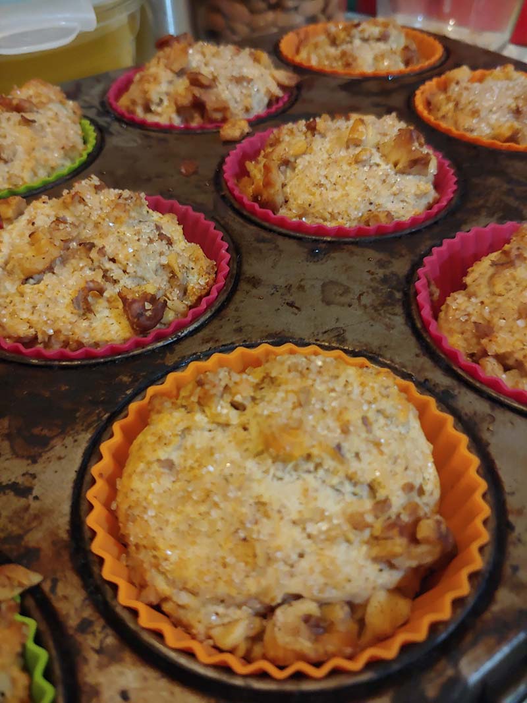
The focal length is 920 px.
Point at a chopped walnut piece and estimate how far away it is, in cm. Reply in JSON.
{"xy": [143, 311], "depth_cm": 20.5}
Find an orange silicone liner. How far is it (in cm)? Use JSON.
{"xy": [452, 510], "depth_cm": 17.2}
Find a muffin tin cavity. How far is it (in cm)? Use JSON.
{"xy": [205, 655], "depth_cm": 14.8}
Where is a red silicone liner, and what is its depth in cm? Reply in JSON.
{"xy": [323, 230], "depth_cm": 23.0}
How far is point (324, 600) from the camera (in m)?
0.156
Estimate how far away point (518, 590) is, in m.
0.156
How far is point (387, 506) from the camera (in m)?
0.161
